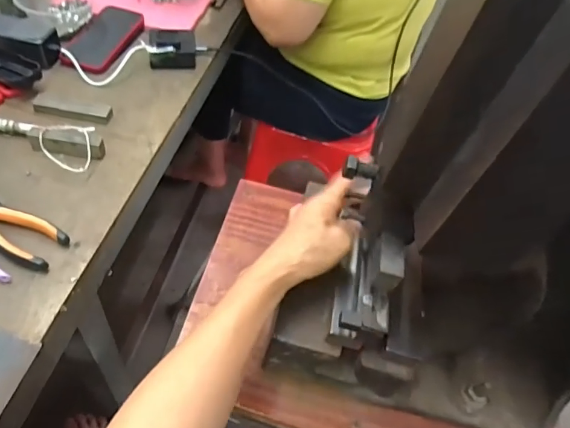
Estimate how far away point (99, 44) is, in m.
0.709
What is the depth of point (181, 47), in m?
0.677
